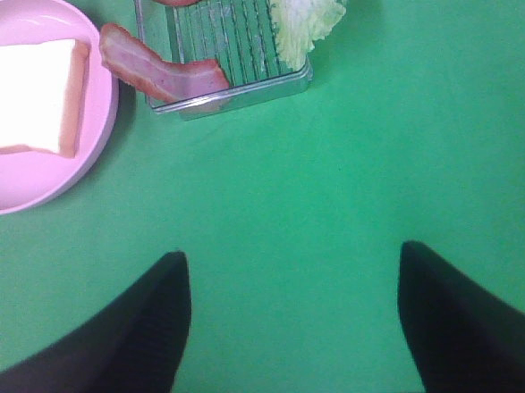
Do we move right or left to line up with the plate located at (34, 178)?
That's left.
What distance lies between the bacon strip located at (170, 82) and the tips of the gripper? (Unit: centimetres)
Distance is 30.3cm.
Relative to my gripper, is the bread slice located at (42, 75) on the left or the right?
Left, judging by the image.
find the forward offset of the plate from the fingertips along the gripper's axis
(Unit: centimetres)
The plate is 27.6cm ahead.
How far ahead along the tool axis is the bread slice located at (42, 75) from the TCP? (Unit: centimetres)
Looks like 30.8cm.
